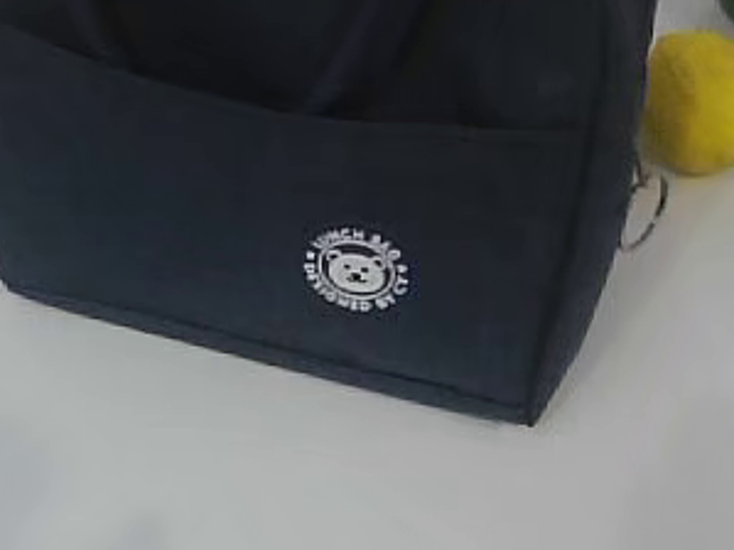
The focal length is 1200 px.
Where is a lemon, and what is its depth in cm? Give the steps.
Pixel: (708, 101)
Opposite edges: (708, 30), (708, 175)
Size in pixels = 175 - 30 = 145 px
True size ≈ 6.1 cm
Depth = focal length · true size / size in pixels = 1200 · 6.1 / 145 = 50.5 cm
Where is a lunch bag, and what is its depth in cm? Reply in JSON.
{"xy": [290, 94], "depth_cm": 35.1}
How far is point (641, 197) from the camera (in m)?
0.498
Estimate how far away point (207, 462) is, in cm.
42.5
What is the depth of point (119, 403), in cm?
44.2
